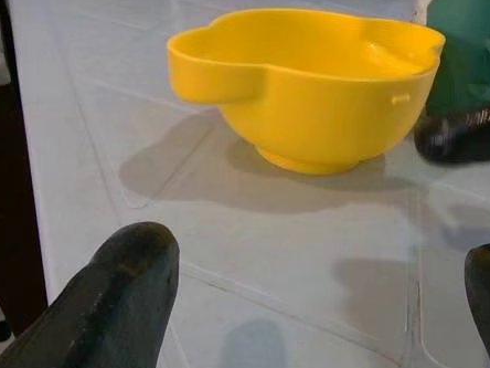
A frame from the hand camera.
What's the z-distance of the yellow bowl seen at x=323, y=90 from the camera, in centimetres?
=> 17.1 centimetres
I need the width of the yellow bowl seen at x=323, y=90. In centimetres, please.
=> 10.8 centimetres
